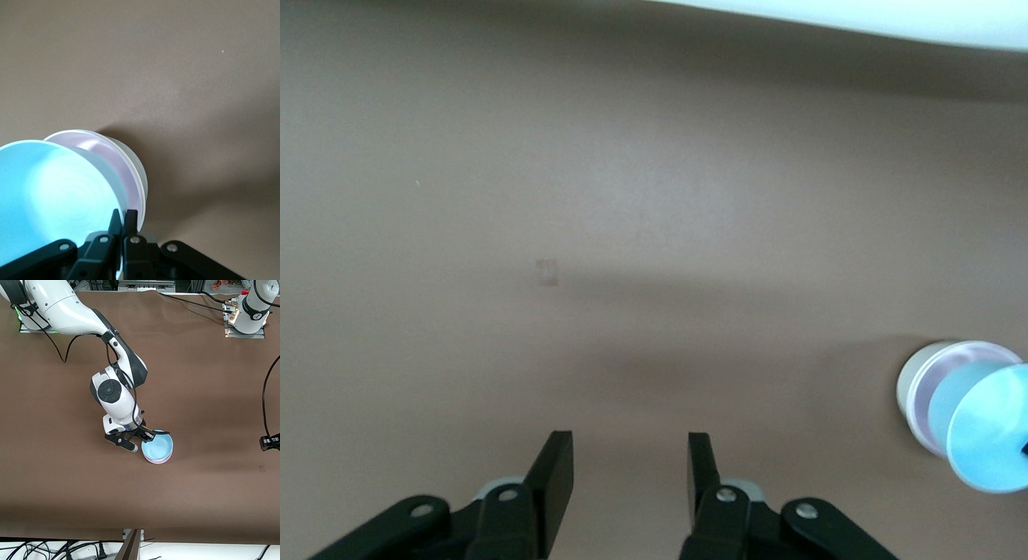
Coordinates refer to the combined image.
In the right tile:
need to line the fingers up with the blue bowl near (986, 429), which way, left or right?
From what I can see, right.
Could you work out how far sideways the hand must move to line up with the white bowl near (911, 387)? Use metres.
Estimate: 0.262 m right.
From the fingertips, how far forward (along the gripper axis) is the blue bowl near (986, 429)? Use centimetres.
The blue bowl near (986, 429) is 21.7 cm ahead.
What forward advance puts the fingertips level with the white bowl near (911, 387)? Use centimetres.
About 27.8 cm, forward only.
